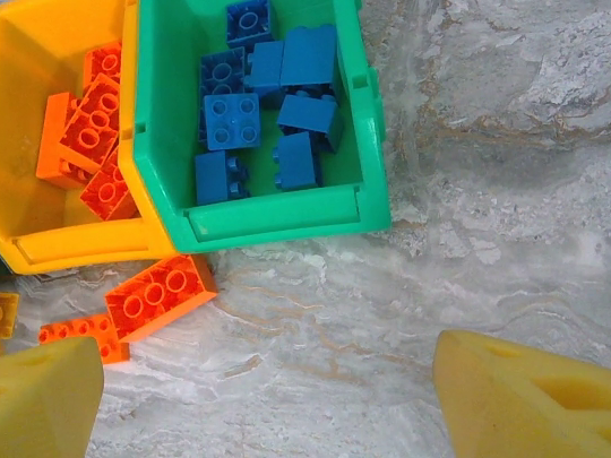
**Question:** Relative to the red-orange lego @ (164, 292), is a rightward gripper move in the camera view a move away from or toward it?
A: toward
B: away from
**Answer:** B

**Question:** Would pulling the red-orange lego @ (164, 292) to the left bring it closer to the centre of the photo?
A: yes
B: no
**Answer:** B

